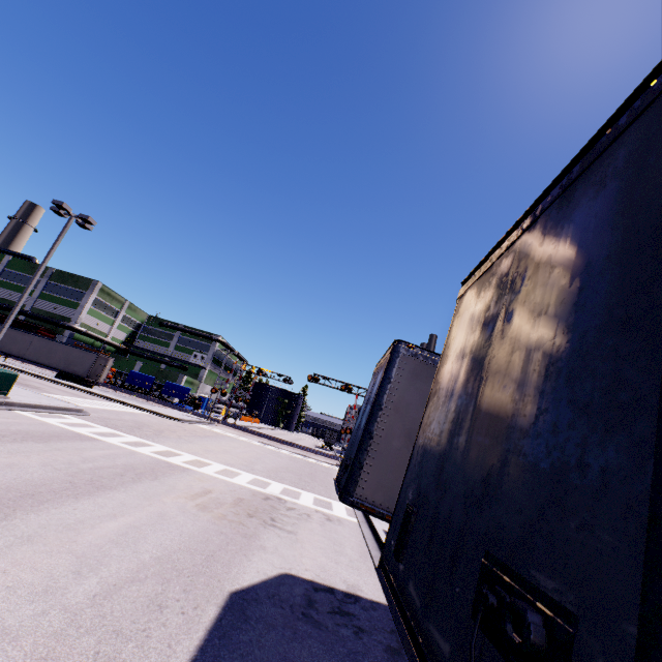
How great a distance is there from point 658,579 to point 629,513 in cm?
15

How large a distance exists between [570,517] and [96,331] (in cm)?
6939

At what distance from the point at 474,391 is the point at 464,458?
1.48 ft

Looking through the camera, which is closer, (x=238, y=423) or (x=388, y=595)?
(x=388, y=595)

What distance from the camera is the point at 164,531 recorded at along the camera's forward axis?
666 centimetres

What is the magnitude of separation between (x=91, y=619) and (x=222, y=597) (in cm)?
180

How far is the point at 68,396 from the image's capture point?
2355 cm

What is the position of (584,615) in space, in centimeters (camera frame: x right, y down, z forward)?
(67, 75, 87)

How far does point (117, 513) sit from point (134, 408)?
1026 inches

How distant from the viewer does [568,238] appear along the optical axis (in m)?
1.71

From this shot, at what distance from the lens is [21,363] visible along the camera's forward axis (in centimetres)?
4038

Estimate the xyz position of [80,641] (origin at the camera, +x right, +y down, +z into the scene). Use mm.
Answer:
(-2612, 3237, 3447)

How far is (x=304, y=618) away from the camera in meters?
5.12

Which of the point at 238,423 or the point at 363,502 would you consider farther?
the point at 238,423

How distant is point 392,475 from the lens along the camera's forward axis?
17.3 feet

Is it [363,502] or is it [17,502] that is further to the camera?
[17,502]

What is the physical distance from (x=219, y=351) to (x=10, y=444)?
6393cm

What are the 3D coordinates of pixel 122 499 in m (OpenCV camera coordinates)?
(-4.82, 3.89, 7.66)

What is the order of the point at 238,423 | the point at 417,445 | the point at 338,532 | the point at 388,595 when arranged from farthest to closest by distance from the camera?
the point at 238,423, the point at 338,532, the point at 417,445, the point at 388,595

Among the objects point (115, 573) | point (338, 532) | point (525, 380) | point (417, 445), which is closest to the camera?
point (525, 380)

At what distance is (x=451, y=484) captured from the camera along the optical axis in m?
1.98

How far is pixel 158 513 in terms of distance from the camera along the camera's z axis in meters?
7.46

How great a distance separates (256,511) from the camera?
32.4ft
